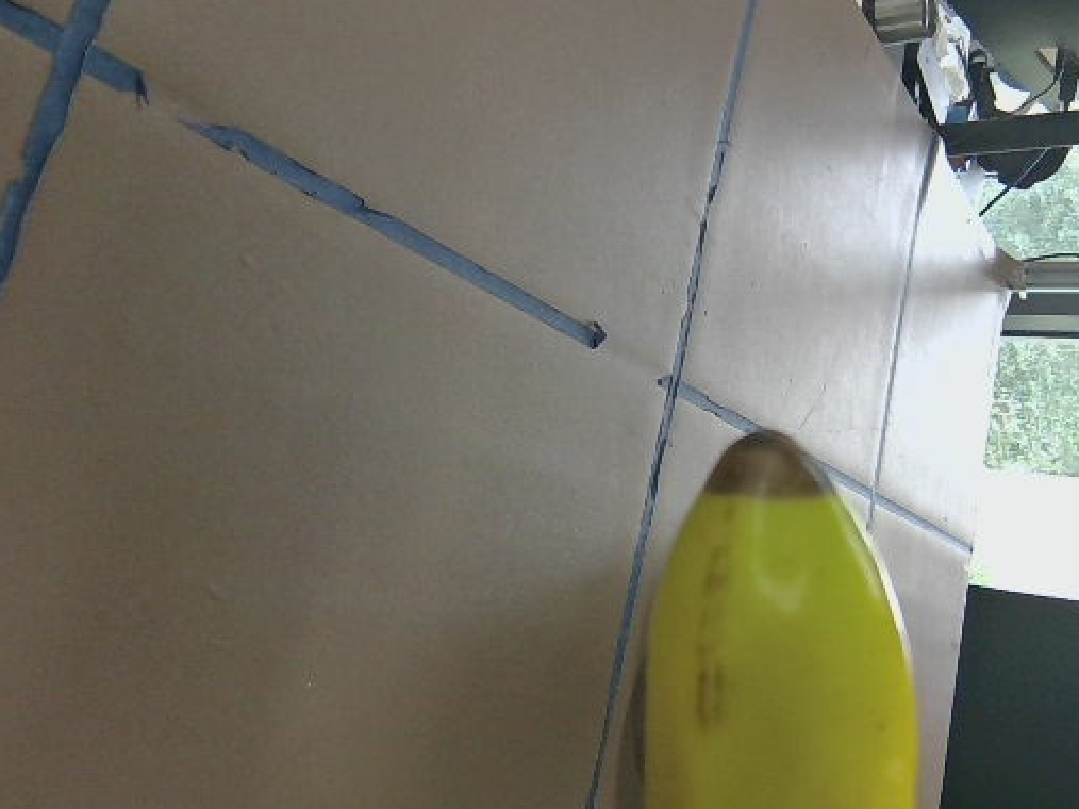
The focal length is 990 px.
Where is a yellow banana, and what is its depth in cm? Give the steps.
Position in the image: (777, 710)
Edge pixels: (648, 661), (907, 661)
Span in pixels = 907 - 648 = 259 px
True span ~ 3.3 cm
Distance from the camera = focal length * true span / span in pixels = 990 * 3.3 / 259 = 12.6 cm
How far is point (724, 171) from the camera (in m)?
0.687
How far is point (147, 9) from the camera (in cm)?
33.9
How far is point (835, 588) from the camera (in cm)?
12.5
